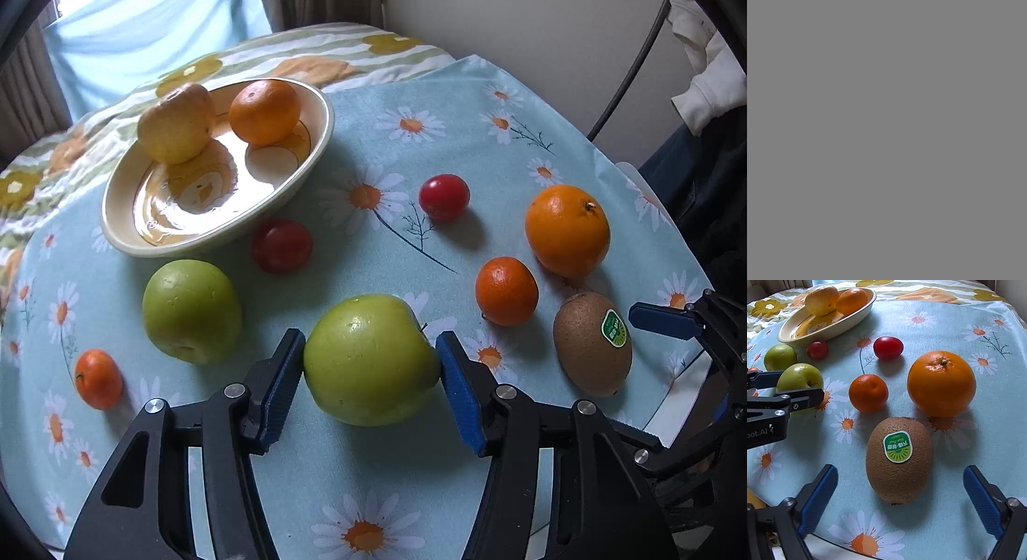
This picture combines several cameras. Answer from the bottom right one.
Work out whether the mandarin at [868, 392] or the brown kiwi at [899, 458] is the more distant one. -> mandarin
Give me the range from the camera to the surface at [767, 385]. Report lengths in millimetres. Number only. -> 153
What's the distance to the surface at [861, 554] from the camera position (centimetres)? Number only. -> 10
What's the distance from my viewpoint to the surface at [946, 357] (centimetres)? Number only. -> 12
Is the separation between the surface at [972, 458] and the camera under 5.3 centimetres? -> No
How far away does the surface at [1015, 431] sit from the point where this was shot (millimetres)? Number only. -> 128
